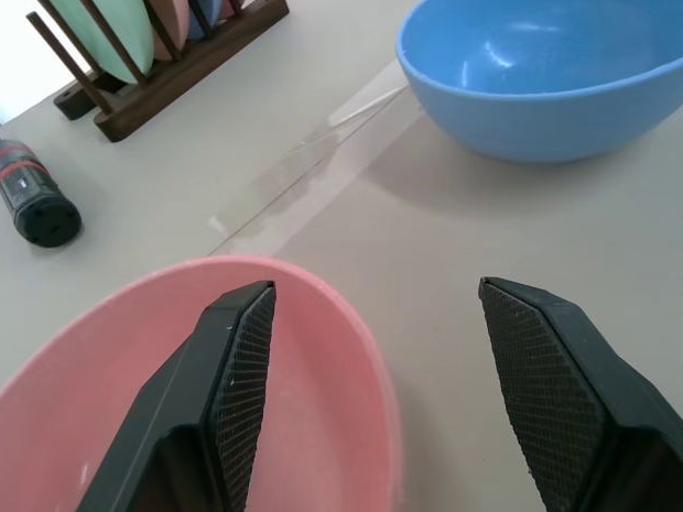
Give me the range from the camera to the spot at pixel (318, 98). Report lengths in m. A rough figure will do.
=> About 0.31 m
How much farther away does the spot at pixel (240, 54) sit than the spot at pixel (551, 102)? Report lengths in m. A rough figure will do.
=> About 0.26 m
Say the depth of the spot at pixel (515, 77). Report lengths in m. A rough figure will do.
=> About 0.24 m
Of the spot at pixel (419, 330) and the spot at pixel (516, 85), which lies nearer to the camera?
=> The spot at pixel (419, 330)
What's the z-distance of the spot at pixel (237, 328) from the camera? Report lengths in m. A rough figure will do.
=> About 0.07 m
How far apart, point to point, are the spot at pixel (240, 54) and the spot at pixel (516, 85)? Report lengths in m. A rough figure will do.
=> About 0.28 m
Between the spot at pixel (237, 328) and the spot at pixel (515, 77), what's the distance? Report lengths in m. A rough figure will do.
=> About 0.23 m
